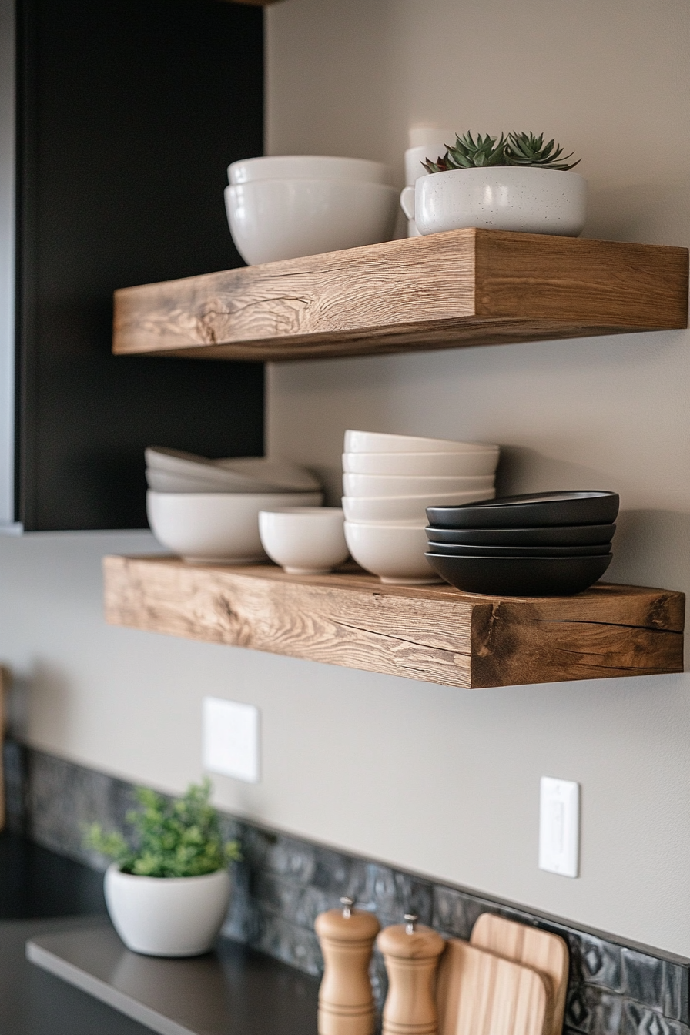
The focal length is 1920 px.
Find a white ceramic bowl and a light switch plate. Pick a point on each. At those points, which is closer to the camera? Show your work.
White ceramic bowl: at (497, 201), depth: about 187.9 cm
Light switch plate: at (559, 826), depth: about 210.3 cm
Depths: 187.9 < 210.3
Answer: white ceramic bowl
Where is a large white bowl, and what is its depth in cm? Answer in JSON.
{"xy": [216, 522], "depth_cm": 230.2}
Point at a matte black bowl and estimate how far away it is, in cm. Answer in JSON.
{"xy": [530, 511], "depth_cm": 188.7}
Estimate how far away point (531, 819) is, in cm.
214.7
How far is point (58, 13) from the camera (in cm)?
236.7
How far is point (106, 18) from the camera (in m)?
2.41
